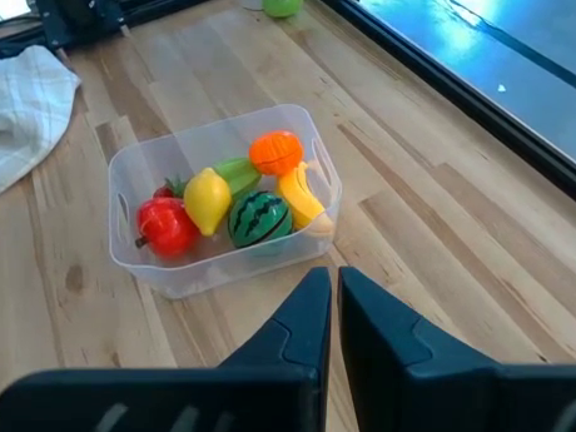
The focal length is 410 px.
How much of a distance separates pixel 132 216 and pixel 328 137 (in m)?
0.24

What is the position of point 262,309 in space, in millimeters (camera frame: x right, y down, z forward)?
(-23, 85, 370)

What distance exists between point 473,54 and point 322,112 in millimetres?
2178

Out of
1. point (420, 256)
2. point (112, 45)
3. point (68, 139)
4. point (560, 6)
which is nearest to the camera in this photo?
point (420, 256)

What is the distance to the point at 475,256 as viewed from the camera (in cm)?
37.6

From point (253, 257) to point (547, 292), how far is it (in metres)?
0.26

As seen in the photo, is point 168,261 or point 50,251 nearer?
point 168,261

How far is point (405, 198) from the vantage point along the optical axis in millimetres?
427

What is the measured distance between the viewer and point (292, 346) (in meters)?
0.07

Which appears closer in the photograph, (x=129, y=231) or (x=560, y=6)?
(x=129, y=231)

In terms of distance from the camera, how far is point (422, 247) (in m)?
0.39

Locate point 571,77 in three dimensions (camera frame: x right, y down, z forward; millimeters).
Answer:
(1494, -732, 2080)

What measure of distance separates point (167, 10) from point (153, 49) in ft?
0.38

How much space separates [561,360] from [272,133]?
0.32 metres

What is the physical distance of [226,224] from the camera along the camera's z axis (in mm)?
430

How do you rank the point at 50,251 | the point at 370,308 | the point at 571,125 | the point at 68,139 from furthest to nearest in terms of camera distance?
the point at 571,125 → the point at 68,139 → the point at 50,251 → the point at 370,308

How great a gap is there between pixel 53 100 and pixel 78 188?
0.16 metres

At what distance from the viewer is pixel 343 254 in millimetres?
395

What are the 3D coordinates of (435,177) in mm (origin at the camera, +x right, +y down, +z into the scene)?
(161, -42, 440)

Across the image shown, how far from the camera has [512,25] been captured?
2.40 meters

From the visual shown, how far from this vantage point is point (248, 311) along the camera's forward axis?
0.37 metres

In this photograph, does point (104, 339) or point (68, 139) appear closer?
point (104, 339)

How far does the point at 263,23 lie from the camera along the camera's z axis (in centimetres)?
68.3
